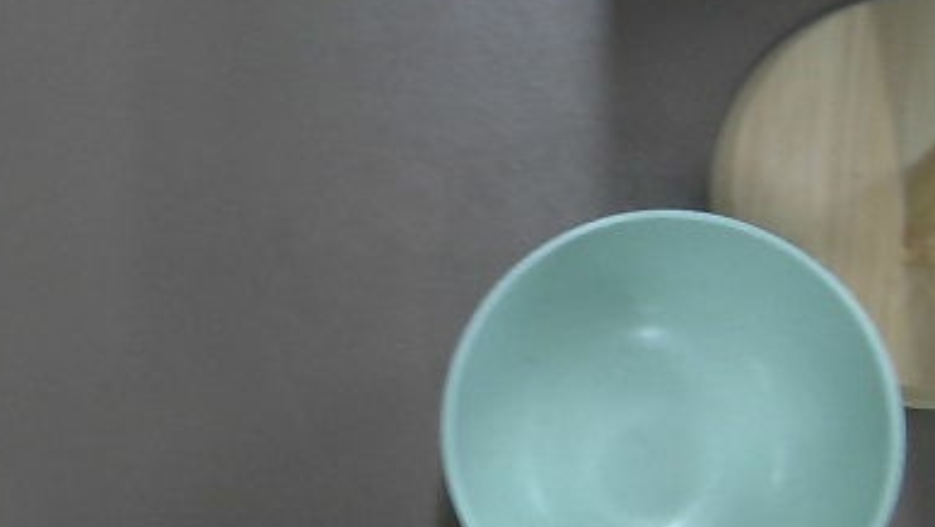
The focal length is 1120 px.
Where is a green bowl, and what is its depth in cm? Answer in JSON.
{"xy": [672, 441], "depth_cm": 37.8}
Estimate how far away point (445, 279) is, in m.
0.399
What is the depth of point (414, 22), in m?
0.417
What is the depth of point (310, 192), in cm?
40.7
